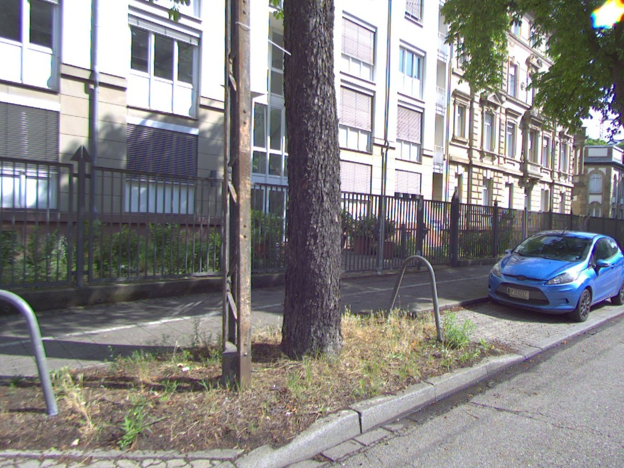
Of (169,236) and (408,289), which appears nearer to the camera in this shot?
(408,289)

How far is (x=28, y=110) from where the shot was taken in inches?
447

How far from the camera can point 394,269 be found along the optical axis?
11.9m

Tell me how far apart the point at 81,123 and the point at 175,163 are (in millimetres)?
2716

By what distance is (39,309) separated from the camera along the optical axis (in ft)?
20.9

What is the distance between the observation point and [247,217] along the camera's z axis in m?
3.51

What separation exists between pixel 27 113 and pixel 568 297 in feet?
41.3

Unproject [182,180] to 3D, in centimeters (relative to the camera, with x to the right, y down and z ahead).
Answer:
(-399, -160, 1391)

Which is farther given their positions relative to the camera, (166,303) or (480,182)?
(480,182)

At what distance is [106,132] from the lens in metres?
12.4

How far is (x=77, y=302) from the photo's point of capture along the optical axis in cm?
666

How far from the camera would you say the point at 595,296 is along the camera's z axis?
7.54m

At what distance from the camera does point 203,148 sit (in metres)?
14.3

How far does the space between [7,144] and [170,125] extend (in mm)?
4098

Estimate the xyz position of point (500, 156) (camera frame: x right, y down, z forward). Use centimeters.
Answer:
(1182, -469, 2699)

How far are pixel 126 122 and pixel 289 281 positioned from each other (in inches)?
411

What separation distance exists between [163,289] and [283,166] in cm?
1250

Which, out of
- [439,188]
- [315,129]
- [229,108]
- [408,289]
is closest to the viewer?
[229,108]

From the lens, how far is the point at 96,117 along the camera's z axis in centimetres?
1217

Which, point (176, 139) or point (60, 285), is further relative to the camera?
point (176, 139)

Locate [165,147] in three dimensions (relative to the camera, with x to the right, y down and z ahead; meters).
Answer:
(-5.19, -2.96, 16.11)

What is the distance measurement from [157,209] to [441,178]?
1856 cm

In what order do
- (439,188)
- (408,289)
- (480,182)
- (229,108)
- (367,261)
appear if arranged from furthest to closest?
(480,182) → (439,188) → (367,261) → (408,289) → (229,108)
